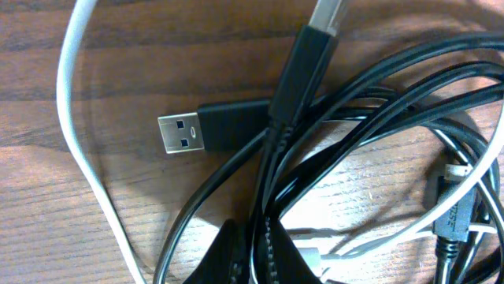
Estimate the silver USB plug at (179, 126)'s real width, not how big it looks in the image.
It's about 13 millimeters across.
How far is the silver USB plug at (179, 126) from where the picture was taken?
That's 82 millimeters.
